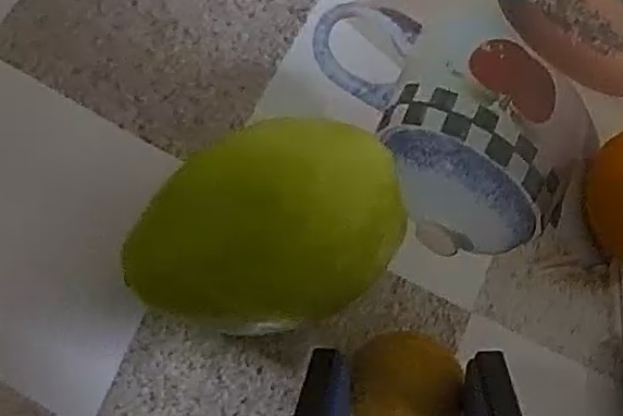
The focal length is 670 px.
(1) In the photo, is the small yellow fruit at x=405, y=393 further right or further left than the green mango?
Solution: right
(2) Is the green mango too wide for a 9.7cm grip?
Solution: no
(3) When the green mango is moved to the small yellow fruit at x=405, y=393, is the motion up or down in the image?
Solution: down
